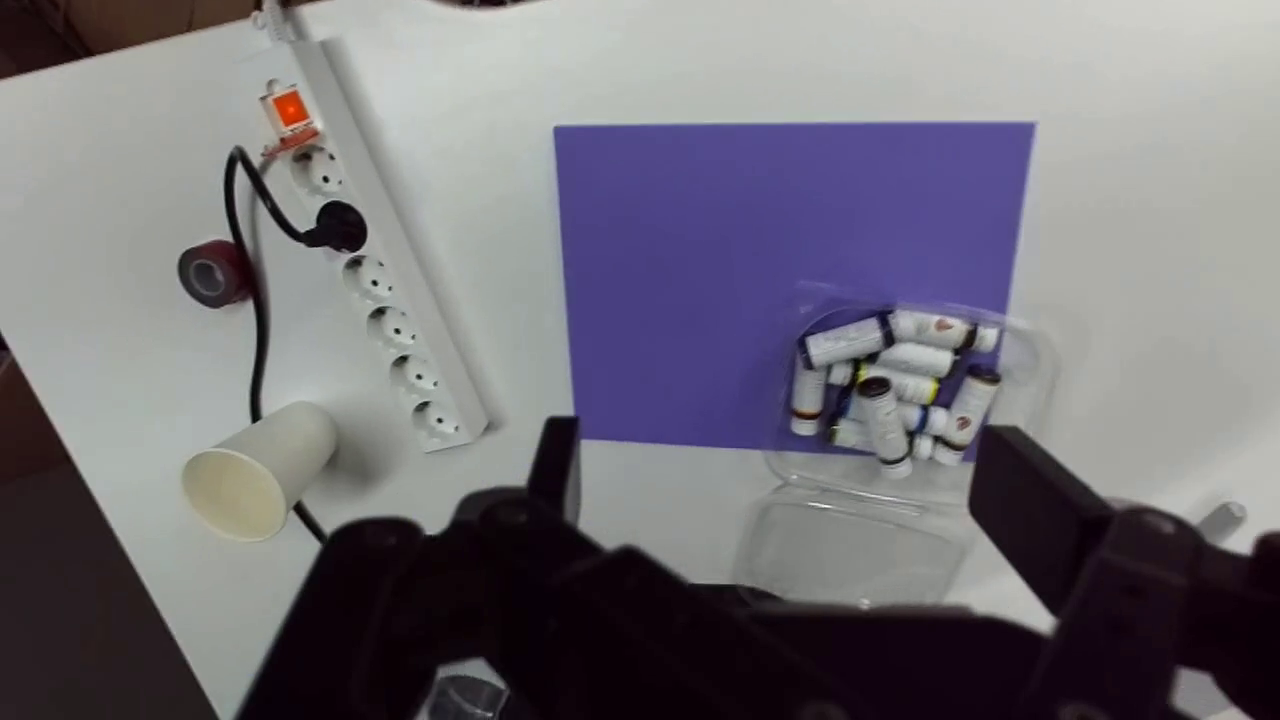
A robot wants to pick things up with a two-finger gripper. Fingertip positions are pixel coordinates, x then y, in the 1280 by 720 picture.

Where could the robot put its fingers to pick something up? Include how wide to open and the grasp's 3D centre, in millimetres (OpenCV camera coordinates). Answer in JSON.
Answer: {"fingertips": [[195, 232], [243, 310]], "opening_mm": 71, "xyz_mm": [-352, -76, 609]}

